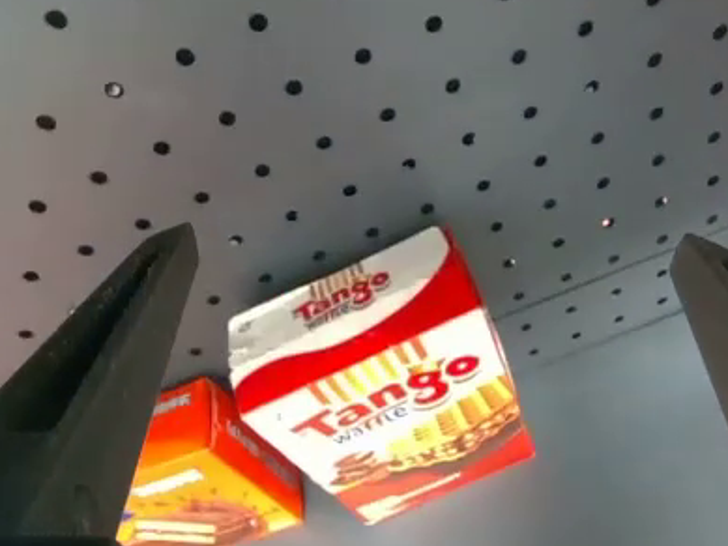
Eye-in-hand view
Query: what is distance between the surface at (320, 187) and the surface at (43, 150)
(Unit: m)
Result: Roughly 0.094 m.
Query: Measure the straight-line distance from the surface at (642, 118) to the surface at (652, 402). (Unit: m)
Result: Roughly 0.154 m.
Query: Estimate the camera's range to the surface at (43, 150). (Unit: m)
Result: Roughly 0.201 m.
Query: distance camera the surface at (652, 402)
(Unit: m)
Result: Roughly 0.314 m.
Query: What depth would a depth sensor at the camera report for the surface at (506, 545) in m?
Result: Roughly 0.293 m.
